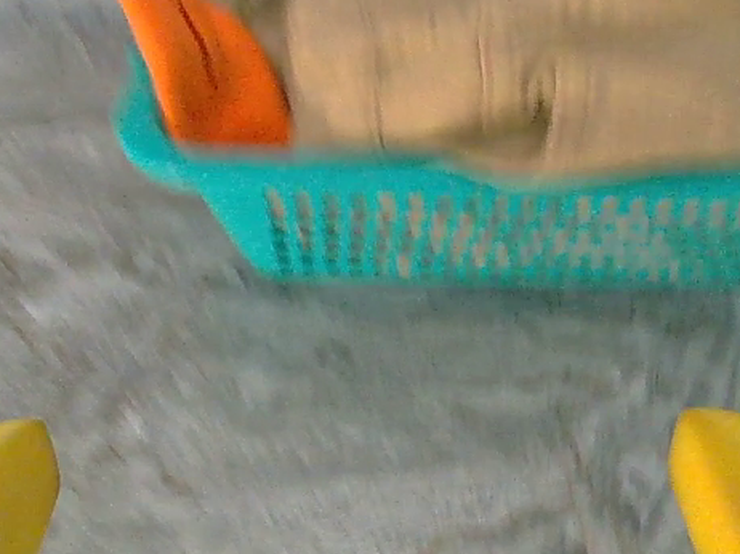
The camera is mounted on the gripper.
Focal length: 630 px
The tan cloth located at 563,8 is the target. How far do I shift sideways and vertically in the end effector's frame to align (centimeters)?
Shift 7.1 cm to the right and 4.3 cm up.
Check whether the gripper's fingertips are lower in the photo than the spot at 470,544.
No.
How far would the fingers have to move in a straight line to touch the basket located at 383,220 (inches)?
That's about 6.1 in.
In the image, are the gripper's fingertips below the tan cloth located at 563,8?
Yes.
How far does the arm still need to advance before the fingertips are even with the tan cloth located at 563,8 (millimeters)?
Around 155 mm forward.
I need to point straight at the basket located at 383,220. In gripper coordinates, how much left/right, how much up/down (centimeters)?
Aligning the claw with the basket located at 383,220 in gripper coordinates takes 1.0 cm to the right and 3.6 cm down.
